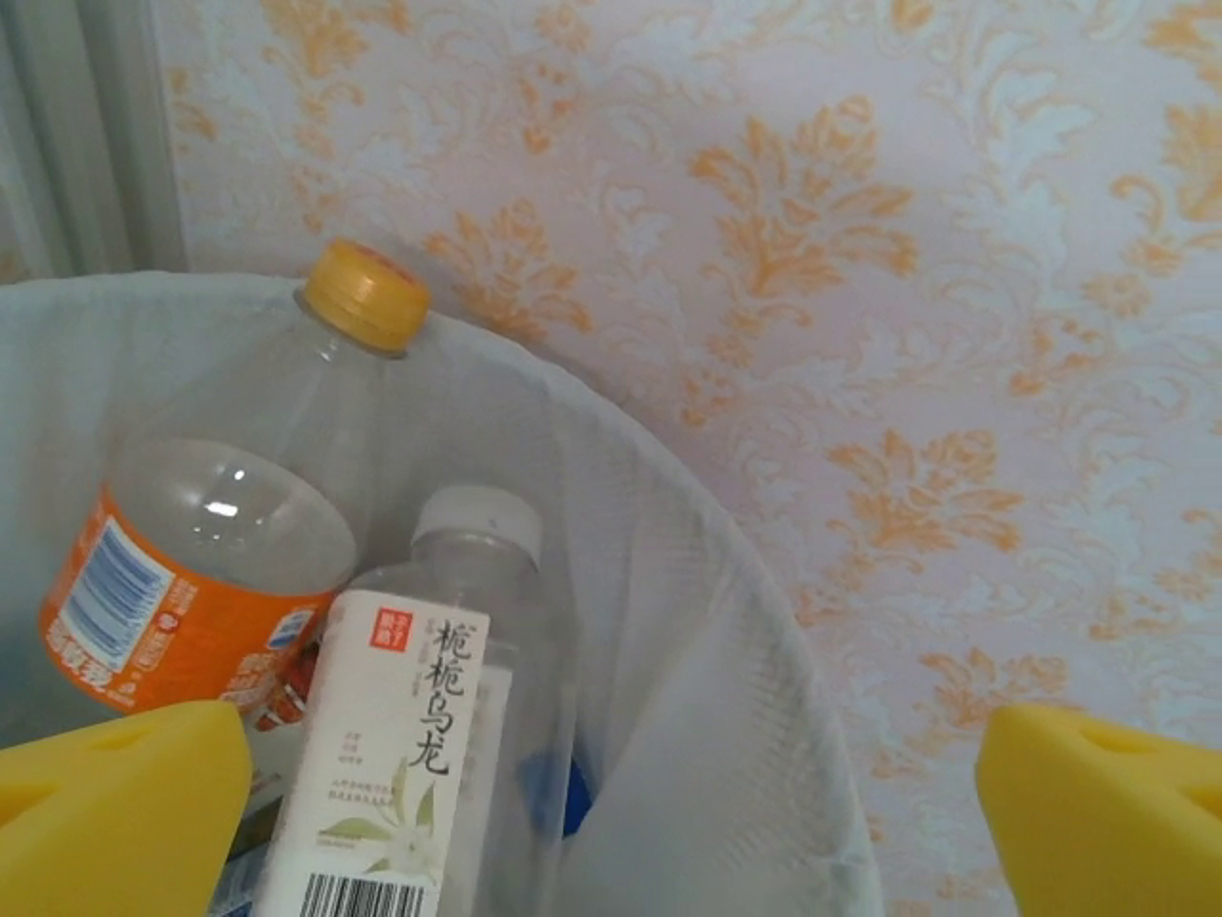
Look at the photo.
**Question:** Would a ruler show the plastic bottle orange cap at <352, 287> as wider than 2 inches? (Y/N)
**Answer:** N

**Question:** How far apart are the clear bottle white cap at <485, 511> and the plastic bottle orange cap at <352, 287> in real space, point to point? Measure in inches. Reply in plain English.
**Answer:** I'd say 2.9 inches.

